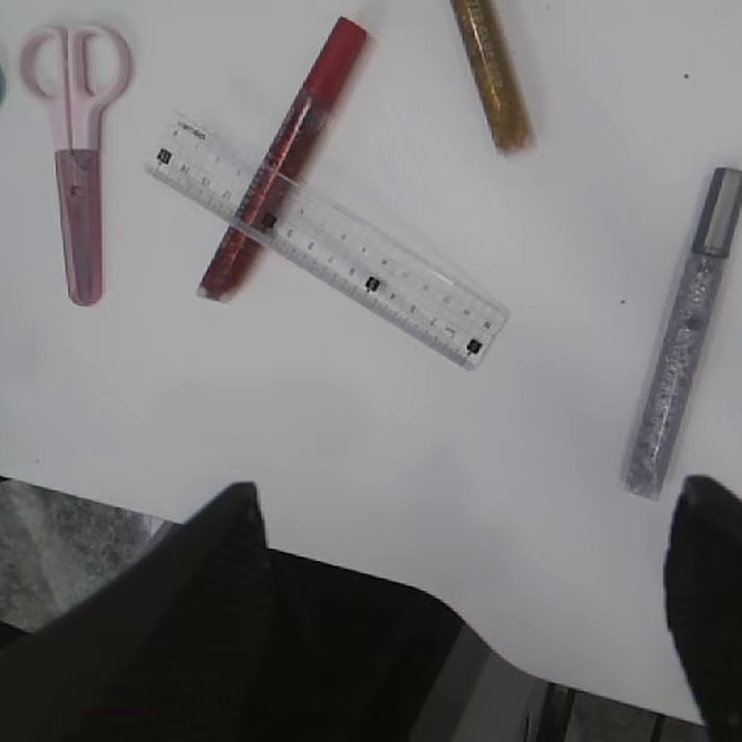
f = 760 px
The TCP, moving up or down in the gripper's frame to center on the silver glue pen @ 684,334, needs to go 4 centimeters down.
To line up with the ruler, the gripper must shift left.
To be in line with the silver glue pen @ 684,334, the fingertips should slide 9 centimeters to the right.
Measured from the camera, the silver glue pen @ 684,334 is 29 centimeters away.
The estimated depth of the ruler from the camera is 31 centimeters.
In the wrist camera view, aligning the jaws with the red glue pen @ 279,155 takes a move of 7 centimeters to the left and 1 centimeter up.
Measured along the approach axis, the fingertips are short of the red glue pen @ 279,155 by 22 centimeters.
